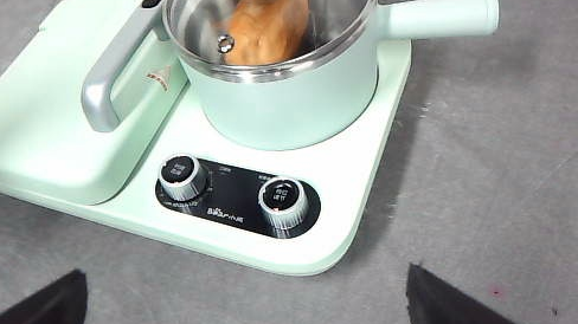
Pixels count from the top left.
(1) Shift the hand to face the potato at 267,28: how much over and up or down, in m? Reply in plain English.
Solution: 0.01 m right and 0.02 m up.
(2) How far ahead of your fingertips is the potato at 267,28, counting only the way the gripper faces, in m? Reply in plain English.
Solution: About 0.29 m along the axis.
